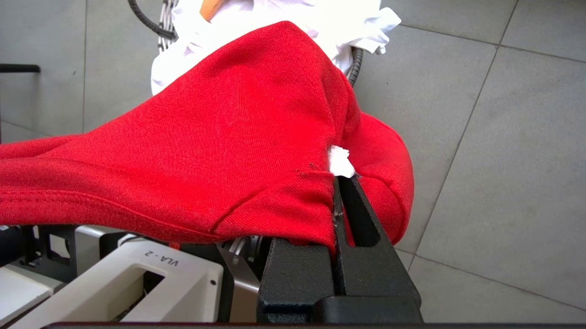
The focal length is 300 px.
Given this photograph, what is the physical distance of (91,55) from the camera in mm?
1014

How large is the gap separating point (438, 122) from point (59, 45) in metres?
1.281

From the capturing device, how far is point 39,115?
114.1 centimetres

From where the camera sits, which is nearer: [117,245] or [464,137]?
[117,245]

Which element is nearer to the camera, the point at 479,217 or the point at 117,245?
the point at 117,245

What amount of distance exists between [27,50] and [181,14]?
934mm

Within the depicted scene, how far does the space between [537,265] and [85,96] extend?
155.2 centimetres

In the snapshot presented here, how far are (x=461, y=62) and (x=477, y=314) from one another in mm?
745

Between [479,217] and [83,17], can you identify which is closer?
[479,217]

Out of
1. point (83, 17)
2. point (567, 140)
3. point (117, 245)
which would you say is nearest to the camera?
point (117, 245)

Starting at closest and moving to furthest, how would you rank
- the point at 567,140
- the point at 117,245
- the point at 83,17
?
the point at 117,245, the point at 567,140, the point at 83,17

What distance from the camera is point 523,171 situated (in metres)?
0.781

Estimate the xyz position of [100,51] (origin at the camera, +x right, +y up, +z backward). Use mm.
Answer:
(-665, 384, -1002)

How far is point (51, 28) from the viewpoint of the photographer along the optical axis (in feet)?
3.371

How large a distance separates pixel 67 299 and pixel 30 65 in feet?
3.582

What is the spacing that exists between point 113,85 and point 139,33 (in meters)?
0.210

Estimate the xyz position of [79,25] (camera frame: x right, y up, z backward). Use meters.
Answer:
(-0.732, 0.470, -0.997)

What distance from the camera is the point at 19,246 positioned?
0.561 meters

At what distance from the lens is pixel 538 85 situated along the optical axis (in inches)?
28.83

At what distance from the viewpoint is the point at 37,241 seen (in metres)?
0.582

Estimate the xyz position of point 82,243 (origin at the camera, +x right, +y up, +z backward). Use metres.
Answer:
(-0.392, -0.148, -0.541)

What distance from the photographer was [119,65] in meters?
0.995

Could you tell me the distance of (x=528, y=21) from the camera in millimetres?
708
